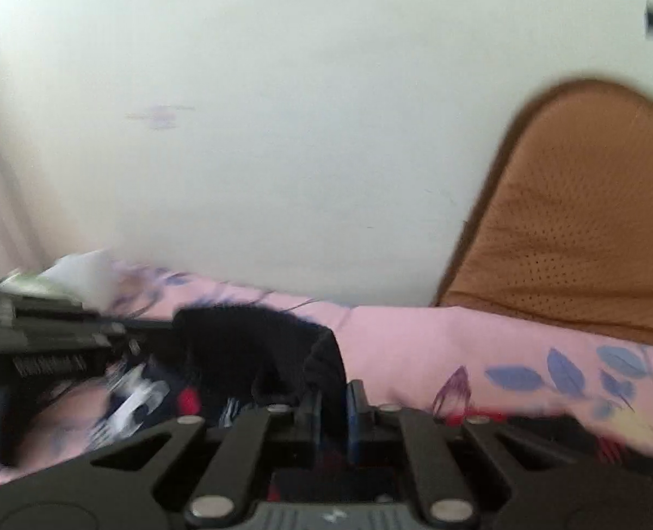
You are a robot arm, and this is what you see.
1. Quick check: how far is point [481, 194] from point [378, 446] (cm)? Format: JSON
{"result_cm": 20.6}
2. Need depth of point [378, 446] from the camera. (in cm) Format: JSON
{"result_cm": 8.7}
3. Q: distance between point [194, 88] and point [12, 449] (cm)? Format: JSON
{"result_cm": 38.0}
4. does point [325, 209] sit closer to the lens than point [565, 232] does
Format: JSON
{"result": false}
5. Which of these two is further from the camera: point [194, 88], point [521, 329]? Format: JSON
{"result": "point [194, 88]"}
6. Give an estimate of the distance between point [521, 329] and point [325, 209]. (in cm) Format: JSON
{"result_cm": 17.1}
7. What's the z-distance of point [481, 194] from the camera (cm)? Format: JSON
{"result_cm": 24.9}
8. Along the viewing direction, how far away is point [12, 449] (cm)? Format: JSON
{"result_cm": 27.4}
